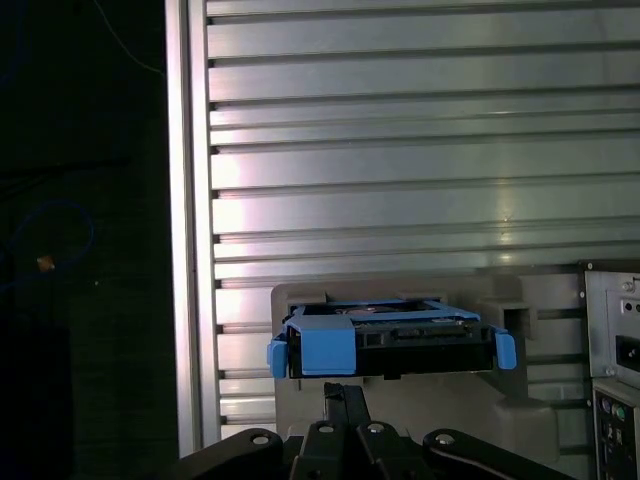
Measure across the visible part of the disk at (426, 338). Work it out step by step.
Real span ≈ 11.3 cm
Edges: (270, 343), (511, 336)
Apparent span = √((511 - 270)² + (343 - 336)²) = 241 px
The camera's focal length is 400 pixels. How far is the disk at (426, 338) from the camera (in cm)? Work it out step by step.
Depth = focal length × real span / apparent span = 400 × 11.3 / 241 = 18.8 cm
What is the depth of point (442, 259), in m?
0.349
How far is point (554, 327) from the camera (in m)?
0.346
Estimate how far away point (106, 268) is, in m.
1.163
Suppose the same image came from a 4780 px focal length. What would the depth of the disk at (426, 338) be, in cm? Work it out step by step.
Depth = focal length × real span / apparent span = 4780 × 11.3 / 241 = 224.1 cm
